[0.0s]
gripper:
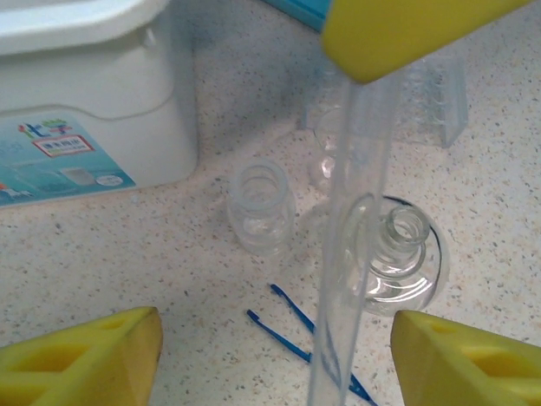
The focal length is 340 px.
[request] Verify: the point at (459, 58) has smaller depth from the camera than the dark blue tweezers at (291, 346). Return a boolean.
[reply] False
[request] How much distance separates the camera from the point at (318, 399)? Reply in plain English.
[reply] Approximately 21.6 centimeters.
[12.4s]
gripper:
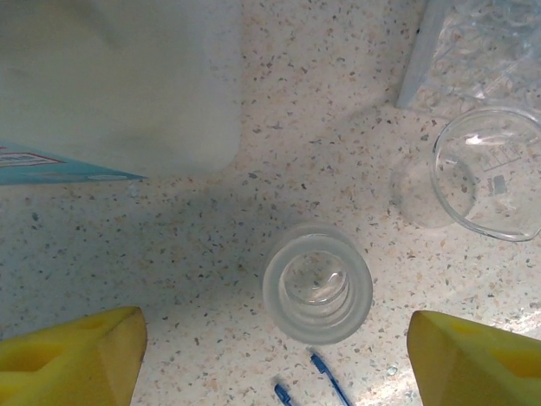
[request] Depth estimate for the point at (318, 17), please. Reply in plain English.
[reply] 19.9 centimeters, roughly.
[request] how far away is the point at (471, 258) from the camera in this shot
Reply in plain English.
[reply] 17.5 centimeters or so.
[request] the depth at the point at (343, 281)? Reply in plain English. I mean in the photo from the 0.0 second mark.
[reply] Roughly 24.0 centimeters from the viewpoint.
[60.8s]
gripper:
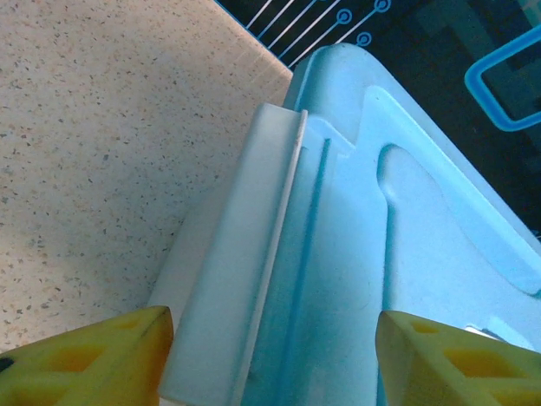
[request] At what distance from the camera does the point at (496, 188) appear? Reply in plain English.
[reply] It's roughly 55.5 centimeters from the lens.
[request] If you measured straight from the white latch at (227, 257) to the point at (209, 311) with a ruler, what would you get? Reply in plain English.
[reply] Approximately 1.3 centimeters.
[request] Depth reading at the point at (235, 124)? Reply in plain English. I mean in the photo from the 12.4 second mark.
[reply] Somewhere near 19.5 centimeters.
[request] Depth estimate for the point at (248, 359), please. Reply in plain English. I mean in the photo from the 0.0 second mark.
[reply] Somewhere near 22.8 centimeters.
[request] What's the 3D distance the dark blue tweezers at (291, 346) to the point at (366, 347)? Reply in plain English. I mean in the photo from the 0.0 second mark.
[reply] I get 5.1 centimeters.
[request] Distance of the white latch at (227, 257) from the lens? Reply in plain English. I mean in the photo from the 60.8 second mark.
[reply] About 8.2 centimeters.
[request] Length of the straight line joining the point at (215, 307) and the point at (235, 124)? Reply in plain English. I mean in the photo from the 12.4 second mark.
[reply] Around 10.4 centimeters.
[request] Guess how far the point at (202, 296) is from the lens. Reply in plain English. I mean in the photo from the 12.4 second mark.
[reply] 18.8 centimeters.
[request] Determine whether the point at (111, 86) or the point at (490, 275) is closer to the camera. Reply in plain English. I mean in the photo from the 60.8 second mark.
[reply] The point at (490, 275) sits closer.
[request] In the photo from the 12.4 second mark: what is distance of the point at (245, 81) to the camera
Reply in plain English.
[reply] About 19.9 centimeters.
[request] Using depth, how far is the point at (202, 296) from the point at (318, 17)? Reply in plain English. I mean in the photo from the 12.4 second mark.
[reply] Close to 17.5 centimeters.
